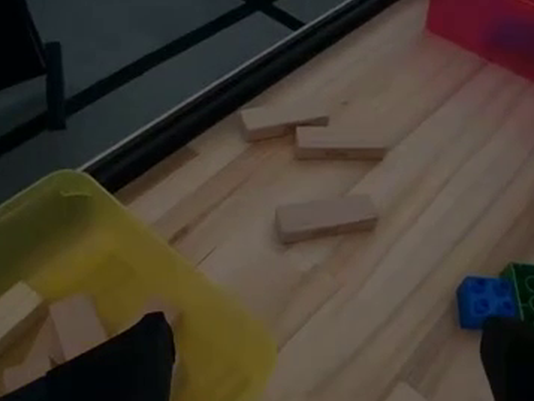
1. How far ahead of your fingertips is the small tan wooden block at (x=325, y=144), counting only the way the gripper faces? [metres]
Approx. 0.318 m
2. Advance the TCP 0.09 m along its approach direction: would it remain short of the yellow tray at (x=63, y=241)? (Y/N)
Y
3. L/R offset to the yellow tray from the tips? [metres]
0.168 m left
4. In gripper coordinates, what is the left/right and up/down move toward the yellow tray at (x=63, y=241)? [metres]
0.168 m left, 0.049 m down
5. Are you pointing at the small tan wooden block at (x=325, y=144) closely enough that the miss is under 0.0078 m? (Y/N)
N
